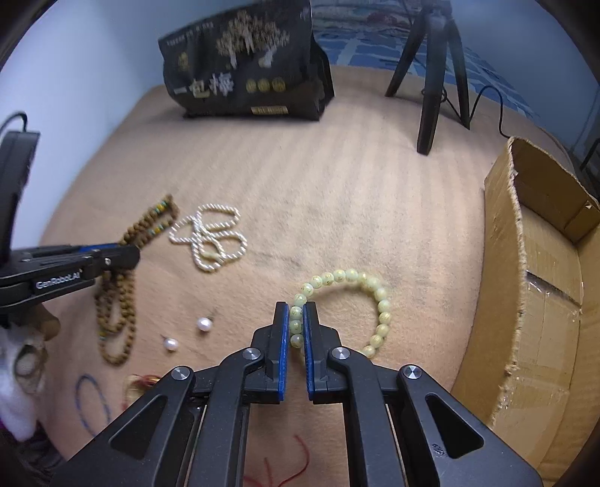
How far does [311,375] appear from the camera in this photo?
0.240ft

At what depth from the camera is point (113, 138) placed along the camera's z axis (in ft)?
1.115

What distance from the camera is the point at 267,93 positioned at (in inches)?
8.55

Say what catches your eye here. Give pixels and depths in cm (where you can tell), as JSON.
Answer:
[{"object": "pale yellow-green bead bracelet", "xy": [375, 292]}, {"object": "open cardboard box", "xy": [533, 285]}, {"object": "black tripod", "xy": [431, 75], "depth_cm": 14.6}, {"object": "white pearl necklace", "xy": [210, 240]}, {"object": "black printed bag", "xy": [248, 64], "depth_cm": 19.6}]

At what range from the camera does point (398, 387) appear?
63 millimetres

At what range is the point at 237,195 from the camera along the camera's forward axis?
0.192m

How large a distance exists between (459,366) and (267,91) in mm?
305

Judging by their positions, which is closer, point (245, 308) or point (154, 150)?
point (245, 308)

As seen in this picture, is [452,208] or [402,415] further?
[452,208]

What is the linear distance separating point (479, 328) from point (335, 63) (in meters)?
0.499

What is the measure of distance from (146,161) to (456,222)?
0.364 m

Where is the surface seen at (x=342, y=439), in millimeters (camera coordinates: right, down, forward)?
(27, 110, 98)

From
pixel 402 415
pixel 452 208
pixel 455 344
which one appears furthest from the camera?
pixel 452 208

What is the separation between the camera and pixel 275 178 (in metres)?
0.195

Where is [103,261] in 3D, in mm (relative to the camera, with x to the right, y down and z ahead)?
(-132, 8, 118)

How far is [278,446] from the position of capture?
0.327 feet

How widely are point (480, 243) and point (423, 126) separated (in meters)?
0.132

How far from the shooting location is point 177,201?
0.203 metres
